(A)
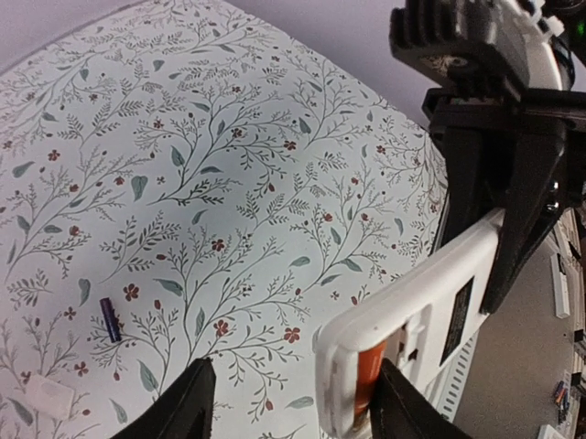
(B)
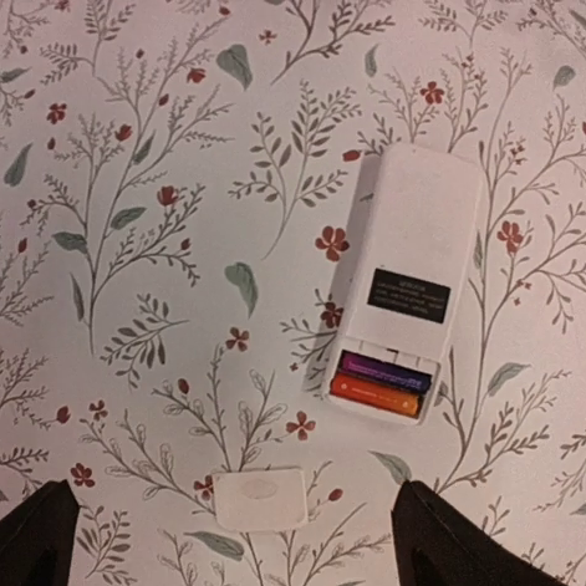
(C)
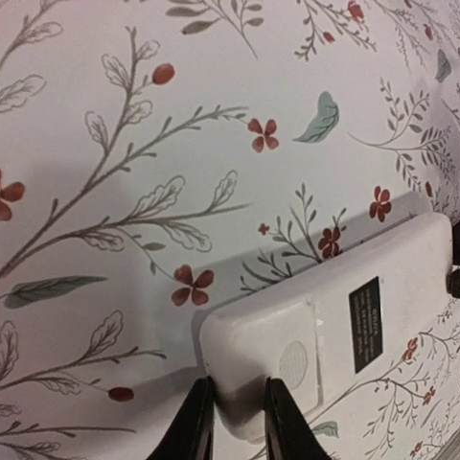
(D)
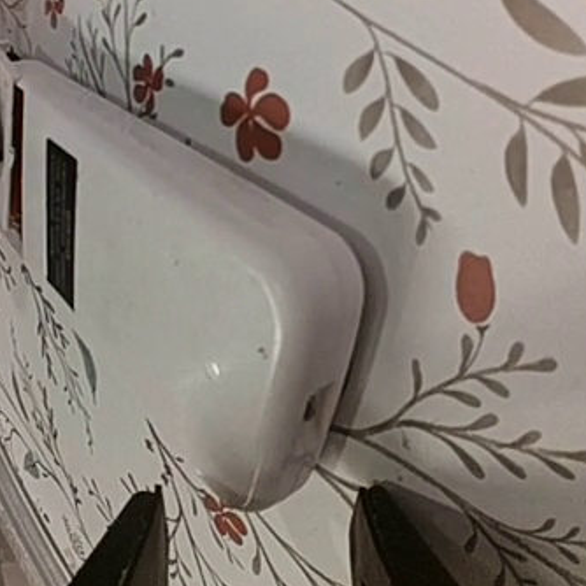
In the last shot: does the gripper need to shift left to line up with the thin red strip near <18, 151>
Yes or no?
yes
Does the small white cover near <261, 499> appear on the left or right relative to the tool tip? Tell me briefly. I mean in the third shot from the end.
Right.
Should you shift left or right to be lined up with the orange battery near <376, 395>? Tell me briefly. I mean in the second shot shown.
Confirmed: right.
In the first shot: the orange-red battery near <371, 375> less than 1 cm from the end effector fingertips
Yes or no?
no
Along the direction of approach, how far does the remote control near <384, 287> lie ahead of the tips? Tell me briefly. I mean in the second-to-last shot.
3 cm ahead.
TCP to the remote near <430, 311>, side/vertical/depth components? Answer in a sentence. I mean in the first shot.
The remote near <430, 311> is 4 cm to the right, 2 cm up and 0 cm forward.
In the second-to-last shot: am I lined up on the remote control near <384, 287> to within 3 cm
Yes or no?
no
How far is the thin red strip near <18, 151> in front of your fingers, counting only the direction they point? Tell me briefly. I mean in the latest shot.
Approx. 8 cm.
